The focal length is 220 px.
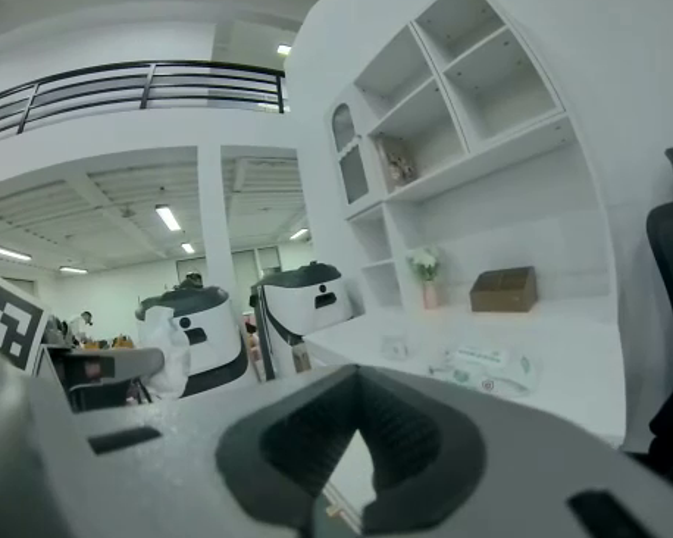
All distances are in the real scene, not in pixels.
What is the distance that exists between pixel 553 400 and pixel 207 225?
2.113m

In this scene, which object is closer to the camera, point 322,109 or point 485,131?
point 485,131

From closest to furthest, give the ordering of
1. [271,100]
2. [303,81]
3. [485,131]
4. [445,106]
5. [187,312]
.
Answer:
[485,131]
[445,106]
[187,312]
[303,81]
[271,100]

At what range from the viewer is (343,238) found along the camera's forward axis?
1.634 meters

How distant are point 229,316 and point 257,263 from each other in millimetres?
3968

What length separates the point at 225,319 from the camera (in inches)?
43.72

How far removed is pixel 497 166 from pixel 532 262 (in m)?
0.364

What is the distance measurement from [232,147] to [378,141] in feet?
5.359

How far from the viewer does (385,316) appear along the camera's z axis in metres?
0.968

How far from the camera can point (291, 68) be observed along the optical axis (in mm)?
1937

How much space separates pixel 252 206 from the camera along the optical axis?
12.603 ft

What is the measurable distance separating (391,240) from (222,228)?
4.913 ft

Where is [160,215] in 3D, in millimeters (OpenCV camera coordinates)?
(-2453, -711, 2673)

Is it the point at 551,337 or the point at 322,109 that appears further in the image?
the point at 322,109

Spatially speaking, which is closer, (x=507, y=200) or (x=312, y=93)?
(x=507, y=200)

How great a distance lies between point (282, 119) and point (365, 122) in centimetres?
164.2

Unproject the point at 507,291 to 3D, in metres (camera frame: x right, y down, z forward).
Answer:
(0.521, 0.075, 0.561)

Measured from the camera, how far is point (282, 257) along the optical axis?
4.855 meters

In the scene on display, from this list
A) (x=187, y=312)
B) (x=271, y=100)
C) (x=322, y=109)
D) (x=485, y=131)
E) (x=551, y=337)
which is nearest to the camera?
(x=551, y=337)

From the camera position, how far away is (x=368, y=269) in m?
1.121

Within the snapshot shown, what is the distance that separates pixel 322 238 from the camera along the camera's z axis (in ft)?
6.308

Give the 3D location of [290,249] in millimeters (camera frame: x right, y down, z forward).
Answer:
(-1044, -440, 4973)

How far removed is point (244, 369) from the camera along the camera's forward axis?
1099mm
